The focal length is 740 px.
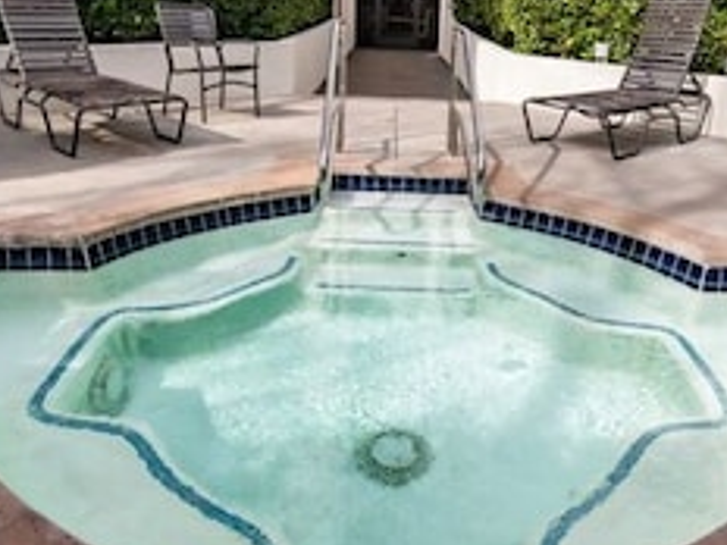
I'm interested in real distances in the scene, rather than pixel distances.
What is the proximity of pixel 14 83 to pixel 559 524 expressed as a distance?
18.2 feet

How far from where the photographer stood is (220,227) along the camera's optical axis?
4.54 meters

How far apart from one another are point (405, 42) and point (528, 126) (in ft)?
32.3

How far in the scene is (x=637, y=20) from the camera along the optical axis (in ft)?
23.1

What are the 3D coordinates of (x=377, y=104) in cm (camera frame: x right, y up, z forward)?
(21, 194, 830)

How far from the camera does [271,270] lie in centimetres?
433

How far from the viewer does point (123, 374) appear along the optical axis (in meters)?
3.32

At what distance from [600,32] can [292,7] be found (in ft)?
13.1

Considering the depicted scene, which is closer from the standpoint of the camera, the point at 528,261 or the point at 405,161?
the point at 528,261

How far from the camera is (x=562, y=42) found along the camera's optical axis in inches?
304

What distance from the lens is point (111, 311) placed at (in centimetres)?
369

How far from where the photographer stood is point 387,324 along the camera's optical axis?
3.86m

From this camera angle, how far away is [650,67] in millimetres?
6243

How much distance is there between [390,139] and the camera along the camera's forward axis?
20.5 feet

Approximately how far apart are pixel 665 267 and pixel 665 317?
0.37m

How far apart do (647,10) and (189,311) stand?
16.8 feet

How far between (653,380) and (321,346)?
5.09ft

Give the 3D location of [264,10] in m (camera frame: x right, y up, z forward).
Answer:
(-1.13, 3.17, 8.77)

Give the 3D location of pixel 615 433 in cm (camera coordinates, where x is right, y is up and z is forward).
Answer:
(101, -62, 291)
